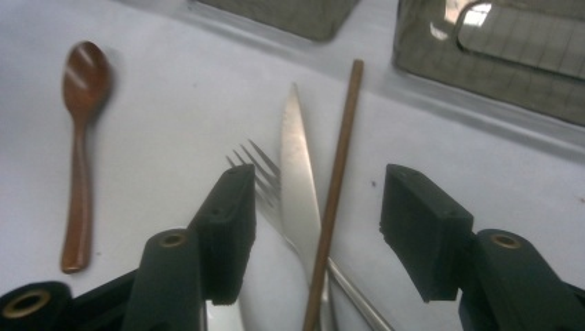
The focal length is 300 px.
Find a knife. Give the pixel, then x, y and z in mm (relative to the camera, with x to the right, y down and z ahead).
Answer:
(297, 159), at (3, -4, 174)

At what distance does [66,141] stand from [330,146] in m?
0.203

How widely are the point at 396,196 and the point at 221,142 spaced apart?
14.1 cm

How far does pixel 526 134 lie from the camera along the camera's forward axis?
16.6cm

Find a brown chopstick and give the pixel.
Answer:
(341, 151)

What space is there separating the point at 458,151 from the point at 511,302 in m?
0.137

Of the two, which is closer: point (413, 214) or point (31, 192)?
point (413, 214)

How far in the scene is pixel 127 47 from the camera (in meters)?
0.259

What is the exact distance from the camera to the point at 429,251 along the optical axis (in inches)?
2.84

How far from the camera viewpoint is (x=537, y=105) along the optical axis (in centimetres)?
16.3

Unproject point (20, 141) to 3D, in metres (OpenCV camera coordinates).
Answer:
(-0.220, -0.020, 0.240)

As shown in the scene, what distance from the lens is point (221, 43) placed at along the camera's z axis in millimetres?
239

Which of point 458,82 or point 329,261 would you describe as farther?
point 458,82

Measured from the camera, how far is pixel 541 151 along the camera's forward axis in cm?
16.2

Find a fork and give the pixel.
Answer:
(258, 168)

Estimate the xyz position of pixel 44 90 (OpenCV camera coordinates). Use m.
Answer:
(-0.215, -0.065, 0.258)

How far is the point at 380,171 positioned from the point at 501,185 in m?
0.063

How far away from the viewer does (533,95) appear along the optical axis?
0.158m

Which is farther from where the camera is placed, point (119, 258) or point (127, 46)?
point (127, 46)

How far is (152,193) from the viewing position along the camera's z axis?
198mm
